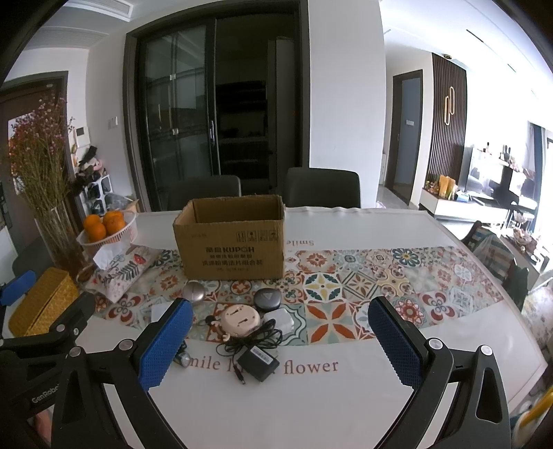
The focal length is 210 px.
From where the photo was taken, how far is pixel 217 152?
1575mm

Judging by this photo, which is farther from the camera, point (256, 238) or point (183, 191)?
point (183, 191)

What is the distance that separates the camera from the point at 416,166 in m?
2.471

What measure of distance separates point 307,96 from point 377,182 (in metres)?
0.897

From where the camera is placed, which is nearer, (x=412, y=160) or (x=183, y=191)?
(x=183, y=191)

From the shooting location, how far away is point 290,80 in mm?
1381

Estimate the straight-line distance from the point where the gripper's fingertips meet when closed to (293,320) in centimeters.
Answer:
25.0

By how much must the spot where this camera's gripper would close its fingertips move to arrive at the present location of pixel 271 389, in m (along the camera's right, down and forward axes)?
(-0.013, 0.195, 0.136)

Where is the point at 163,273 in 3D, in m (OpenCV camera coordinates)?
(-0.305, 0.093, 0.496)

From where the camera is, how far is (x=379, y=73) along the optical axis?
1.130 meters

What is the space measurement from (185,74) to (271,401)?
1.991 m

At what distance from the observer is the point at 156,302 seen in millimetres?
408

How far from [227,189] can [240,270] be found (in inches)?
19.97

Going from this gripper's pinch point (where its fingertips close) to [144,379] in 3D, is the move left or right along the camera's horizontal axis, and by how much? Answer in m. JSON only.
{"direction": "left", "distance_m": 0.052}

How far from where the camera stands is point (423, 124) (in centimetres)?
209.4

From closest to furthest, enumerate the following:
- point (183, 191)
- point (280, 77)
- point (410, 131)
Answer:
point (183, 191)
point (280, 77)
point (410, 131)

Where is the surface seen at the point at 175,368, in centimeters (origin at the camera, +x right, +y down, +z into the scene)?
(-17.9, 22.3, 28.2)

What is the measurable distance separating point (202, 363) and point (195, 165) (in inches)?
66.69

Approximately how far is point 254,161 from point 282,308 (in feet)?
5.596

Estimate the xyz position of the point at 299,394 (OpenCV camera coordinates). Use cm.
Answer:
(3.0, 23.6, 25.7)

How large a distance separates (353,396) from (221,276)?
1.195 feet

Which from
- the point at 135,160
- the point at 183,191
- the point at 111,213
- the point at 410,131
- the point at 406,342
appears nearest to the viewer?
the point at 406,342

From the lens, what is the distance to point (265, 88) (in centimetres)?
146.4

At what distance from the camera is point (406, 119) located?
2.834 meters

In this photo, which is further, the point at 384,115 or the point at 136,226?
the point at 384,115

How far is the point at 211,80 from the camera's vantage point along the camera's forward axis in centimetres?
126.2

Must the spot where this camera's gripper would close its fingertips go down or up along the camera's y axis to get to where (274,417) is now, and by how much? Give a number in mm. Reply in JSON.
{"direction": "down", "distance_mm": 221}
